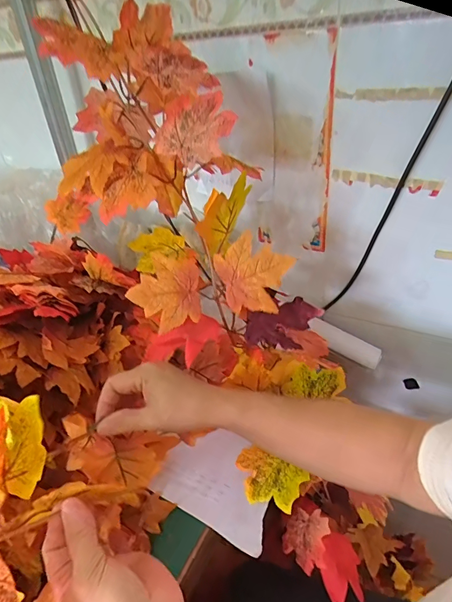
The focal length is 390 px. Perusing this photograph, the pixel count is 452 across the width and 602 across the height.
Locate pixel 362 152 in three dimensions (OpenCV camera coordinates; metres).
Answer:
(0.224, -0.241, 0.642)

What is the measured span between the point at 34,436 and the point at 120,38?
1.323 ft

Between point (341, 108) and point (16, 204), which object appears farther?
point (16, 204)

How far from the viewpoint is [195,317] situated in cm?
43.1

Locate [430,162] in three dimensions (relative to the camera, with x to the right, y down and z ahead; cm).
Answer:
(24.1, -16.2, 46.0)

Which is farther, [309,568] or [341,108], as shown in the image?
[341,108]

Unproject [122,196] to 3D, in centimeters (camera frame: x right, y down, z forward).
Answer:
(-9.9, -9.9, 38.4)

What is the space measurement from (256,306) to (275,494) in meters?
0.22

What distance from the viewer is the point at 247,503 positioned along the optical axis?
445 mm

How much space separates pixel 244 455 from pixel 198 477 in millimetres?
62

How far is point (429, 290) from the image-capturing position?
1.866 feet

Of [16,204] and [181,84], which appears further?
[16,204]

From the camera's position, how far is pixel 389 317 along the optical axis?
61.9 cm

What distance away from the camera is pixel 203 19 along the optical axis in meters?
0.55

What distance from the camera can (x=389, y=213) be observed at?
527 millimetres

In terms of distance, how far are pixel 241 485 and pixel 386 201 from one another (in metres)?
0.43

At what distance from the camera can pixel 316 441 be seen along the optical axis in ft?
1.19

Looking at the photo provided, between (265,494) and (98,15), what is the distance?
72.2 cm

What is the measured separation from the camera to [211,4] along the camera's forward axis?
53.5 centimetres

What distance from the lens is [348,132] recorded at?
1.946 feet

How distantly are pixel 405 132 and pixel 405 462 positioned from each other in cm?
44.6

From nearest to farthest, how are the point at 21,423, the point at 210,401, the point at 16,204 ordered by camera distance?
the point at 21,423
the point at 210,401
the point at 16,204

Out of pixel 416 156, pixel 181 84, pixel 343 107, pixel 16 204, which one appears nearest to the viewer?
pixel 181 84
